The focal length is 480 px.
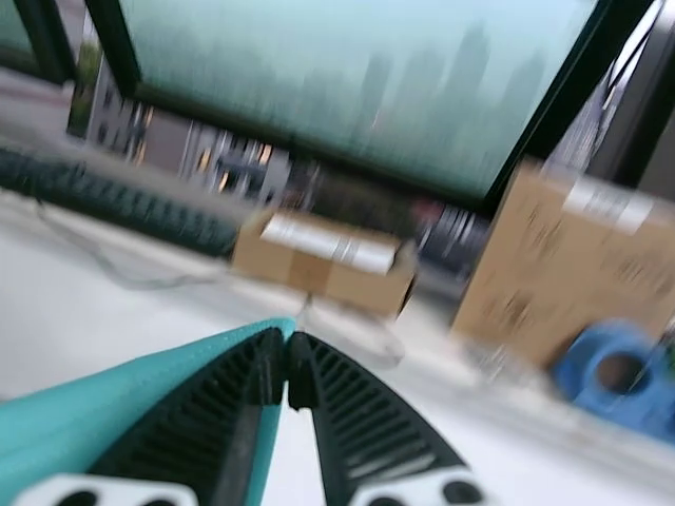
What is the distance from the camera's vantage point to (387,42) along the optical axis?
2.566ft

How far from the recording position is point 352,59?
0.827 m

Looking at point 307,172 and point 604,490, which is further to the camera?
point 307,172

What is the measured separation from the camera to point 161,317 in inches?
23.51

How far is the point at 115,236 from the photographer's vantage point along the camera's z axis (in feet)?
2.017

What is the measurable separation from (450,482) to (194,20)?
953mm

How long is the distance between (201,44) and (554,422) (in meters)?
0.842

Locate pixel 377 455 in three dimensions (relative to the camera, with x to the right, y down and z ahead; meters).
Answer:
(0.008, 0.037, 0.086)

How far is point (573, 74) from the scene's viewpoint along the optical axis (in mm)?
668

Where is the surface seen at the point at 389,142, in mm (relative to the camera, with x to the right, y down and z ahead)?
(115, -203, 927)

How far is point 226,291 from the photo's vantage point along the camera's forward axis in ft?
1.867

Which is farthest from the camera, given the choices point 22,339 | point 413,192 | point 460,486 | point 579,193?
point 413,192

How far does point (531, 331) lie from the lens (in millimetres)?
526

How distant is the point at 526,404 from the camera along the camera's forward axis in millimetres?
490

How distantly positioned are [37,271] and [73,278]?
0.054 metres

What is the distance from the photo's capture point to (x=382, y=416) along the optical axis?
9.5cm

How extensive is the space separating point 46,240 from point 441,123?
2.112 ft

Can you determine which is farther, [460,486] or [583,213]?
[583,213]

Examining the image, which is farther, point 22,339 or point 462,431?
point 22,339

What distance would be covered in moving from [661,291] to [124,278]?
604mm

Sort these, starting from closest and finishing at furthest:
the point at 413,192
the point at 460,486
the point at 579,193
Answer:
the point at 460,486, the point at 579,193, the point at 413,192

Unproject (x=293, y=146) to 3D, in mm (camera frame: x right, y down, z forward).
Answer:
(-75, -208, 983)

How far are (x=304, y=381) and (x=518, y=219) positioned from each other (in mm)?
438
